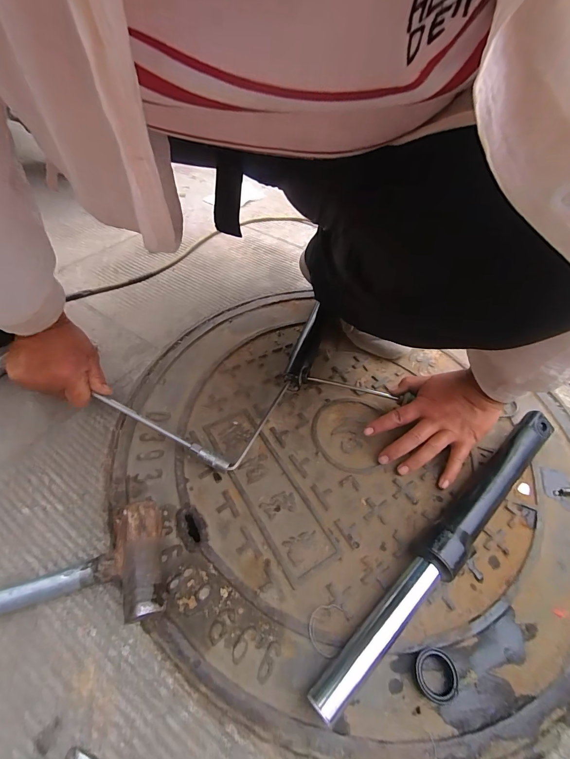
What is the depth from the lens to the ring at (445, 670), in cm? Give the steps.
Opposite edges: (436, 648), (436, 704)
True size across the view ≈ 4.8 cm
Size in the image = 704 − 648 = 56 px
Focal length ≈ 350 px
Distance from the camera = focal length × true size / size in the image = 350 × 4.8 / 56 = 30.0 cm
